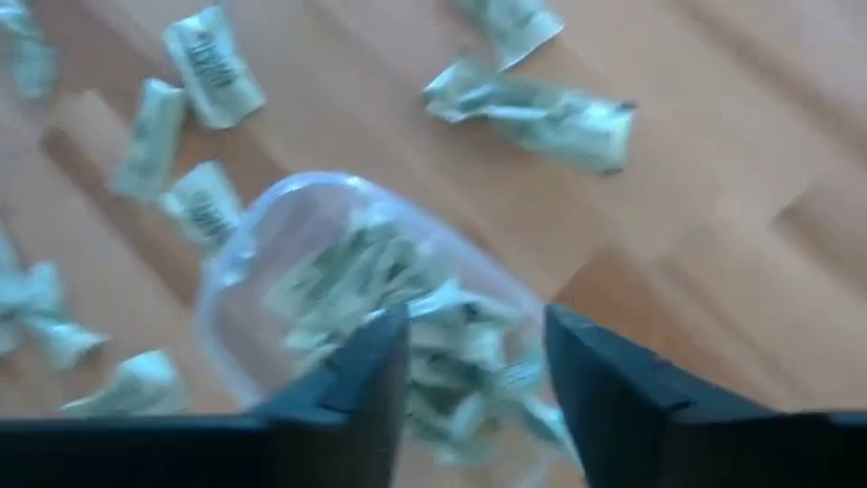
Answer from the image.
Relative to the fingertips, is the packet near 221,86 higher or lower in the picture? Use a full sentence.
In the picture, the packet near 221,86 appears higher than the fingertips.

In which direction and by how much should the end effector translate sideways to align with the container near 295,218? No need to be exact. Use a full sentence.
The TCP must translate sideways to align with the container, by 8 cm to the left.

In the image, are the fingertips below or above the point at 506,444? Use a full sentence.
In the image, the fingertips are above the point at 506,444.

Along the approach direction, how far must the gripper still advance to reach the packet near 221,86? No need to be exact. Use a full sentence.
The approach-axis offset between the TCP and the packet near 221,86 is 14 cm.

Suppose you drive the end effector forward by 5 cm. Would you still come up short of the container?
Yes.

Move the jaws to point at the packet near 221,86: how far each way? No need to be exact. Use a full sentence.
Aligning the claw with the packet near 221,86 in the gripper's frame takes 12 cm to the left and 5 cm up.

